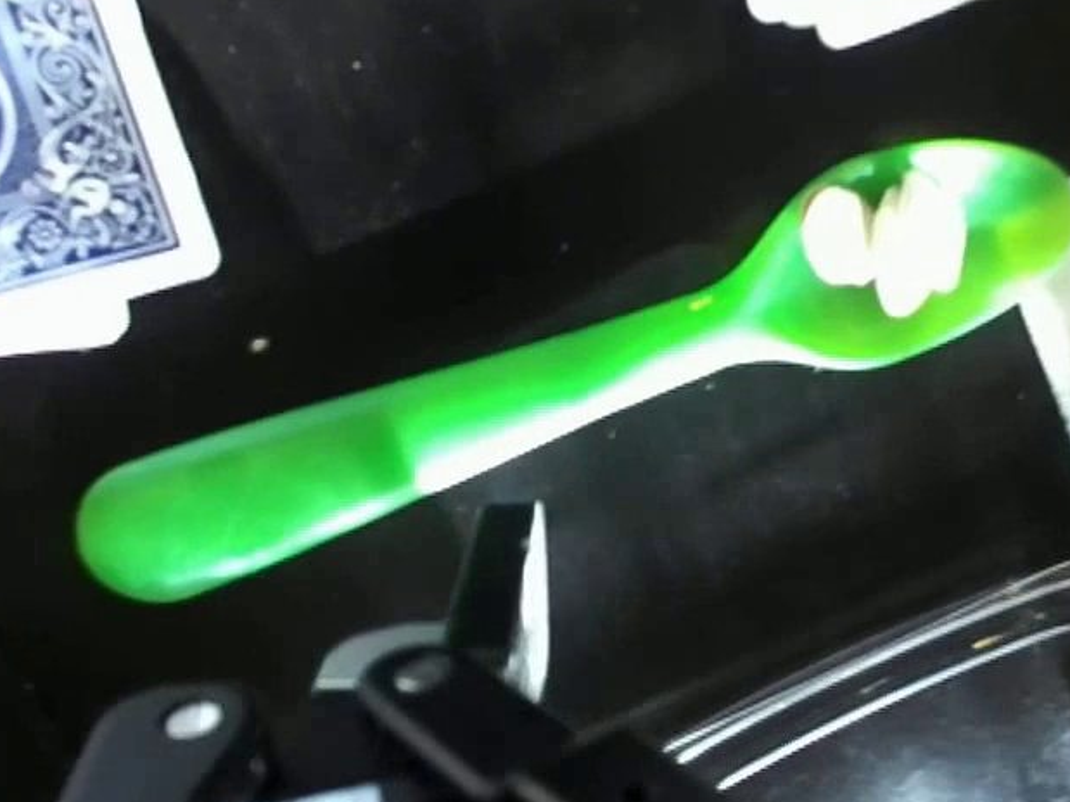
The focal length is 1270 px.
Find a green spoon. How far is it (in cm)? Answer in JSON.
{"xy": [201, 512], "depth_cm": 18.7}
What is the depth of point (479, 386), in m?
0.19
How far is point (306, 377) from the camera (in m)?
0.19
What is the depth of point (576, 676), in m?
0.21
